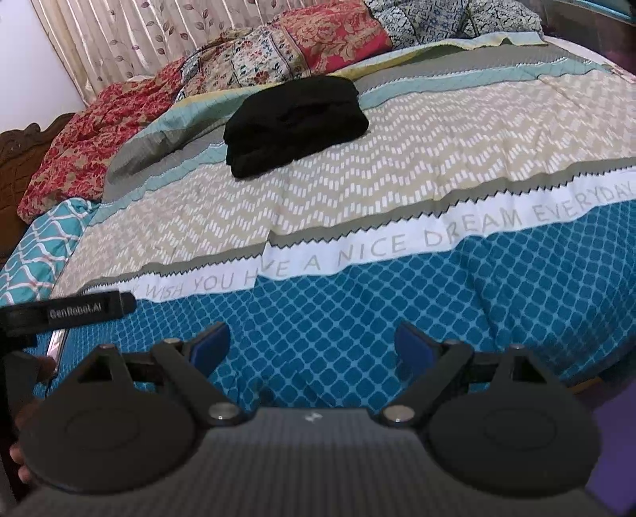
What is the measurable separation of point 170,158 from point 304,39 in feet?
1.61

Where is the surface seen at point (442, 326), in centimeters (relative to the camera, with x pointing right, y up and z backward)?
(8.8, -4.6, -18.2)

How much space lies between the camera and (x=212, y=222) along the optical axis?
0.40 metres

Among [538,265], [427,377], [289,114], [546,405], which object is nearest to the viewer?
[546,405]

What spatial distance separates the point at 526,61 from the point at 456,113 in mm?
338

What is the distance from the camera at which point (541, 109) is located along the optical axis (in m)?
0.28

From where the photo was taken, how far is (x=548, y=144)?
0.23 metres

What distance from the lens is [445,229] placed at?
23.5 centimetres

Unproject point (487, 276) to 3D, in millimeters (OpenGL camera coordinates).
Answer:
(122, -13, -181)

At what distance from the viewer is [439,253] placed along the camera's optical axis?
22.2cm

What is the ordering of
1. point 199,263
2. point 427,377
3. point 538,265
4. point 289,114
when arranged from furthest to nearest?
1. point 289,114
2. point 199,263
3. point 538,265
4. point 427,377

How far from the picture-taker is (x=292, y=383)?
0.19 metres

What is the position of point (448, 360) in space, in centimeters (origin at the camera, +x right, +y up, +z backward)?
(4.1, -3.1, -7.8)

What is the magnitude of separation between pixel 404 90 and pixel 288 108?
0.21m

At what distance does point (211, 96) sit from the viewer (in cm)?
67.1

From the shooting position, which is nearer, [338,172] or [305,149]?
[338,172]

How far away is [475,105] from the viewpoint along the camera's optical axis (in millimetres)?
343

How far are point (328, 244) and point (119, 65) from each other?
1.61 metres

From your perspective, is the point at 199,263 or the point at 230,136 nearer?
the point at 199,263

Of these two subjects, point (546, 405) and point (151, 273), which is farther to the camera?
point (151, 273)

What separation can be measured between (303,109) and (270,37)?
471mm

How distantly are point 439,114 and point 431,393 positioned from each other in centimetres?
39.2

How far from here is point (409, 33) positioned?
584 millimetres
